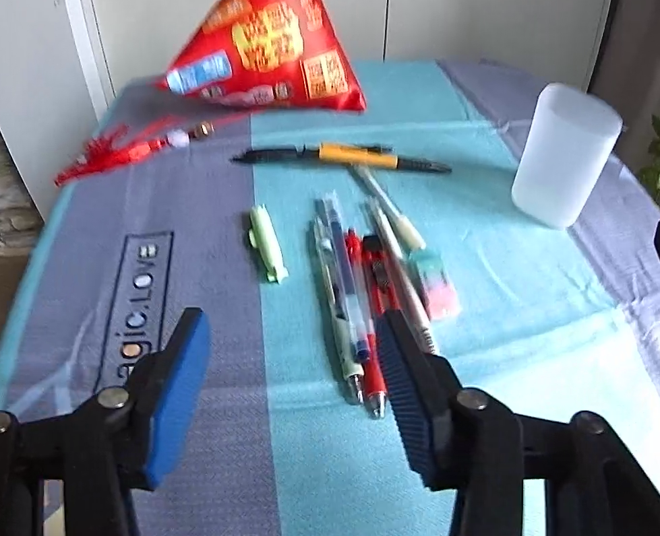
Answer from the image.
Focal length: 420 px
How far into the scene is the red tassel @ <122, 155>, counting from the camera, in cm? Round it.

Its depth is about 34 cm.

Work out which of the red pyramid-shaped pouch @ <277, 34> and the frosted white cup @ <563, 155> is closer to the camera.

The frosted white cup sits closer.

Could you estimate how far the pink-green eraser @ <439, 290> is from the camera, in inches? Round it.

I'd estimate 10 in.

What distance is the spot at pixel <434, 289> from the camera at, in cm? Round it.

I'd say 26 cm.

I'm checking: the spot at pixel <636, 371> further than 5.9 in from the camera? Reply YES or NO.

YES

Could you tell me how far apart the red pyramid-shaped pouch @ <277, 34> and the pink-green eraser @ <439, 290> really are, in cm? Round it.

26 cm or so.

